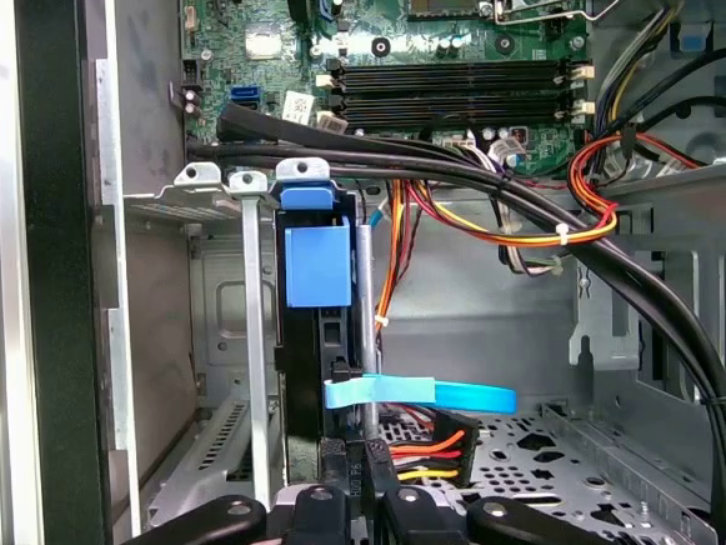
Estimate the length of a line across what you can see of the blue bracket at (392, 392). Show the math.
Real size ≈ 6.4 cm
Opposite edges: (324, 390), (515, 396)
Size in the image = √((515 − 324)² + (396 − 390)²) = 191 px
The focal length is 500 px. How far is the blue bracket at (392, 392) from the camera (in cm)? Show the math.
Depth = focal length × real size ÷ size in the image = 500 × 6.4 ÷ 191 = 16.8 cm
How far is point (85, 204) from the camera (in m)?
0.14
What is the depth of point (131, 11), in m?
0.23
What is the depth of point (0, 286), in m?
0.32
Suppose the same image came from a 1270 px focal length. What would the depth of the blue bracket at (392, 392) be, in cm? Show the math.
Depth = focal length × real size ÷ size in the image = 1270 × 6.4 ÷ 191 = 42.6 cm
